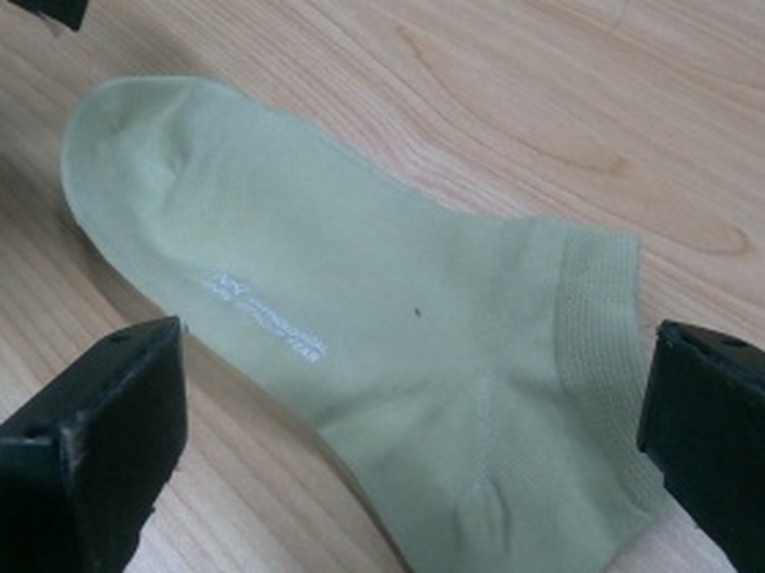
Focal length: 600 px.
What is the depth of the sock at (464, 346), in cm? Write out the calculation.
Physical size ≈ 18.1 cm
Endpoints: (204, 79), (642, 529)
Size in the image = √((642 - 204)² + (529 - 79)²) = 628 px
Depth = focal length · physical size / size in the image = 600 · 18.1 / 628 = 17.3 cm
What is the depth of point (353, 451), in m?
0.149
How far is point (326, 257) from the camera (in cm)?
17.0
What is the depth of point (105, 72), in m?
0.224
